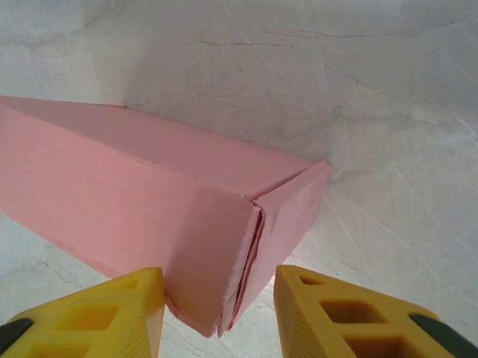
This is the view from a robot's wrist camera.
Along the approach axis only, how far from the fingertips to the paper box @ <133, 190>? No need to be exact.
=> Something like 0.02 m.
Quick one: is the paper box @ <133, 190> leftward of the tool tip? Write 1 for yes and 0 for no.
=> 1
